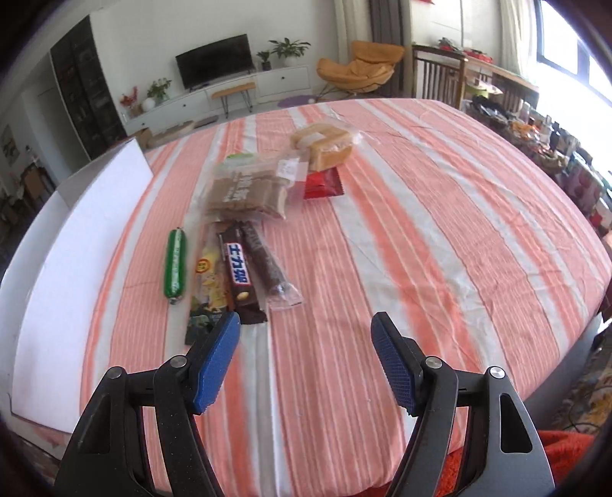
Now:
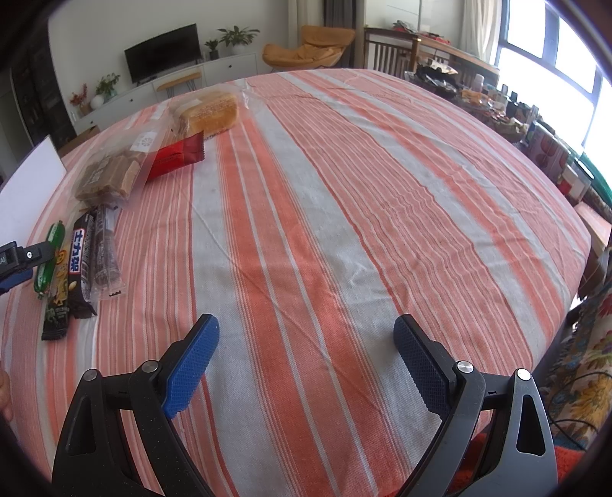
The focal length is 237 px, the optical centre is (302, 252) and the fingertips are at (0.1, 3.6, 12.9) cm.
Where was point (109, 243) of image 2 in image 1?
[274, 259]
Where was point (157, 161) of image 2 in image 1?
[305, 191]
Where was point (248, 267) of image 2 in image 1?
[405, 285]
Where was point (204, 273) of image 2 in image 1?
[373, 288]
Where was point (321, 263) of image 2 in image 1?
[446, 284]
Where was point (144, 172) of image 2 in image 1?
[294, 199]
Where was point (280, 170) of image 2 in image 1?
[406, 212]
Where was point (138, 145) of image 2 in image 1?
[283, 172]
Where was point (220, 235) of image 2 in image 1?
[378, 261]
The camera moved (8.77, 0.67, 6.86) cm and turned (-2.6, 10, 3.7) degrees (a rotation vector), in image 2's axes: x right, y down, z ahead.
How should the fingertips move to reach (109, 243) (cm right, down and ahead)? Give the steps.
Same point in image 1: (274, 259)
Lens distortion: too large to triangulate
Estimated depth: about 13.9 cm
Right of the camera: about -15.1 cm
Down from the camera: about -0.7 cm
From the fingertips = (right, down, depth) - fingertips = (-15.1, -0.7, 13.9) - (0.1, 3.6, 12.9) = (-15.2, -4.3, 1.0) cm
If I closed now, would that point be between the fingertips? no
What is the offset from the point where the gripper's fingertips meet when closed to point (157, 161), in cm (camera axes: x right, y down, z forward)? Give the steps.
Same point in image 1: (305, 191)
Lens distortion: too large to triangulate
Estimated depth: about 18.0 cm
Right of the camera: about -13.7 cm
Down from the camera: about -8.6 cm
From the fingertips = (right, down, depth) - fingertips = (-13.7, -8.6, 18.0) - (0.1, 3.6, 12.9) = (-13.8, -12.2, 5.1) cm
If I closed now, would that point be between the fingertips? no
